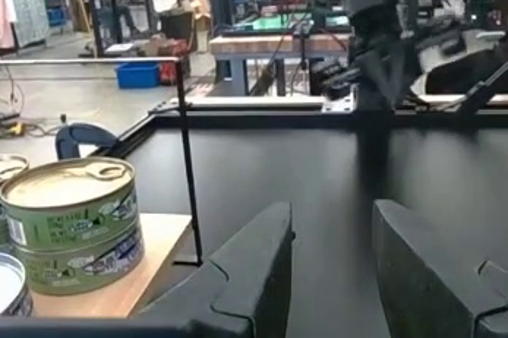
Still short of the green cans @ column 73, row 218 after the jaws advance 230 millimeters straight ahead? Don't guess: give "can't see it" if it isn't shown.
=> no
